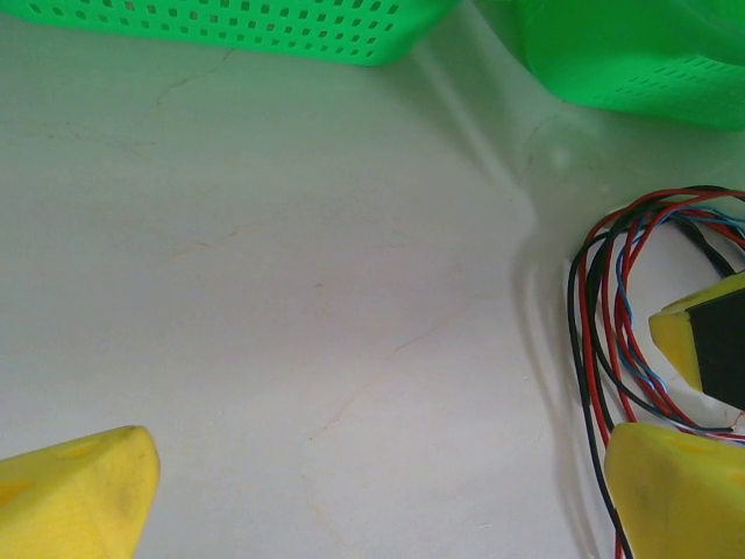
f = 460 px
In gripper coordinates, the vertical delta from the gripper's pointing axis to the green baskets near column 233, row 25 is 8.5 cm up.
To be in line with the green baskets near column 233, row 25, the fingertips should slide 6.0 cm to the left.
Along the camera's viewing axis, the green baskets near column 233, row 25 are 18.5 cm out.
